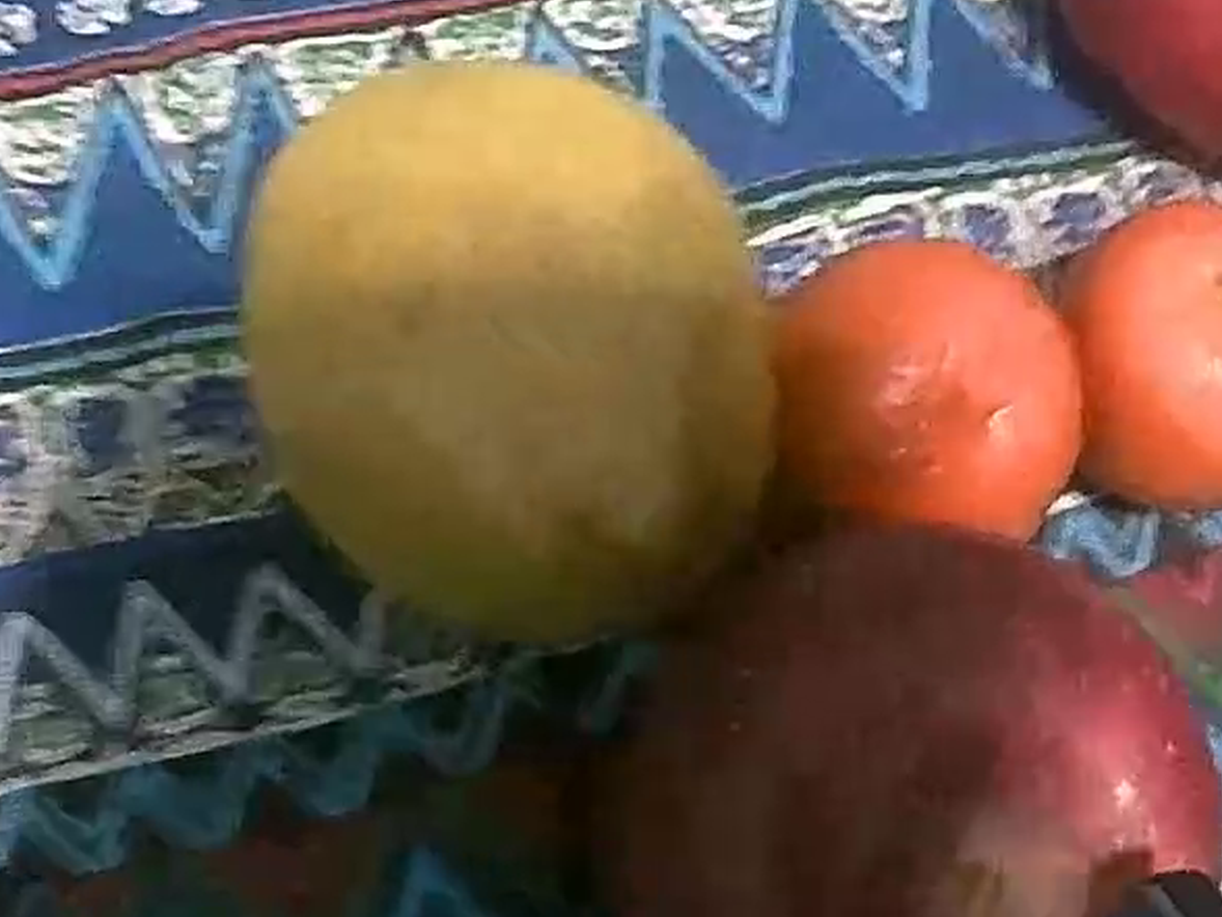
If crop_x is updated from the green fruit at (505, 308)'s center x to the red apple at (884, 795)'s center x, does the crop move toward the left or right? right
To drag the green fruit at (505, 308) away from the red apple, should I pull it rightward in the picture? no
